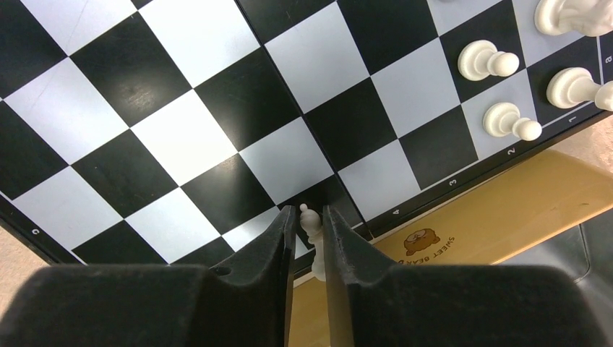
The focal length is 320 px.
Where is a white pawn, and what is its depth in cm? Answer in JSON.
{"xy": [483, 61], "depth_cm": 12.3}
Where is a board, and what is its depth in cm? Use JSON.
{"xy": [199, 113], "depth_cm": 12.8}
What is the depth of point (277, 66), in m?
0.124
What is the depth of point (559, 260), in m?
0.206
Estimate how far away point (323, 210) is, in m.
0.143
